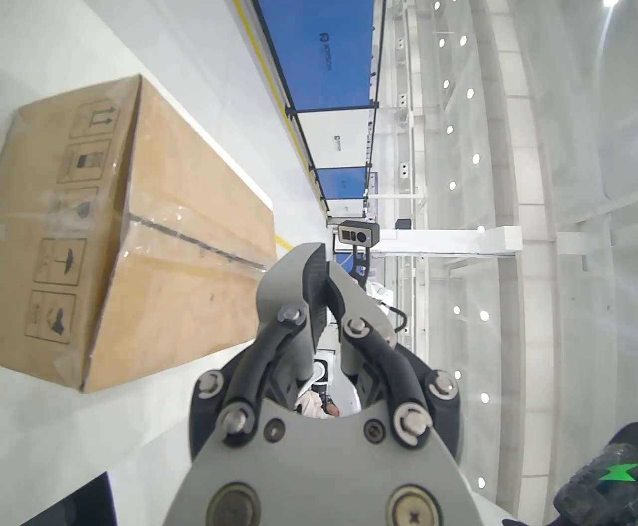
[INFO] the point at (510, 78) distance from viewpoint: 488 centimeters
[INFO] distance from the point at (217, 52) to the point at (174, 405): 208 centimeters
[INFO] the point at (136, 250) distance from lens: 18 centimeters
